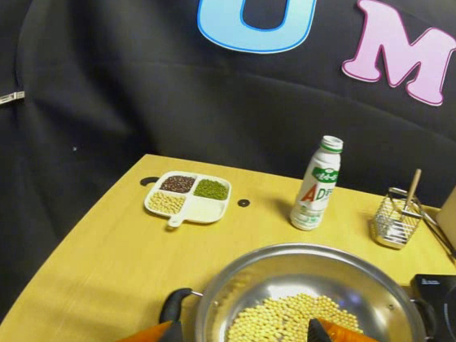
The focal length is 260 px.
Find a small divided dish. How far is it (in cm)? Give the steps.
Pixel: (175, 203)
Endpoints: (144, 199), (230, 199)
Apparent size = 230 − 144 = 86 px
Real size ≈ 17.4 cm
Distance = focal length × real size / apparent size = 260 × 17.4 / 86 = 52.6 cm
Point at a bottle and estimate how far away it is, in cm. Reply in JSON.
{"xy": [323, 168], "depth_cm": 44.0}
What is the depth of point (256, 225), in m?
0.506
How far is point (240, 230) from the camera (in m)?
0.484
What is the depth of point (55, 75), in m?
0.526
